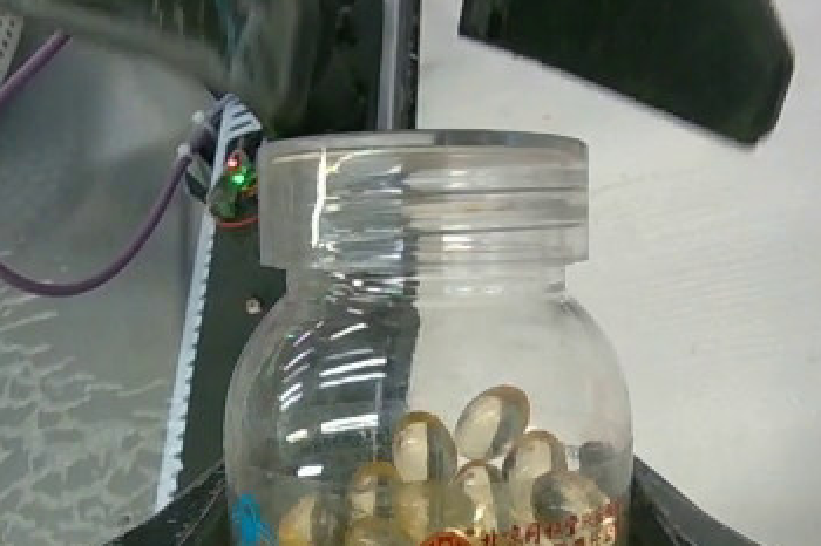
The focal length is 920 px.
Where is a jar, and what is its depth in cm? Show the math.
Location: (430, 413)
Opposite edges: (235, 523), (625, 523)
Apparent size = 625 − 235 = 390 px
Physical size ≈ 4.2 cm
Depth = focal length × physical size / apparent size = 920 × 4.2 / 390 = 9.9 cm
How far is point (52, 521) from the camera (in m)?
0.50
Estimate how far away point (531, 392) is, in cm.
9.3
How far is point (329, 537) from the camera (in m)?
0.09
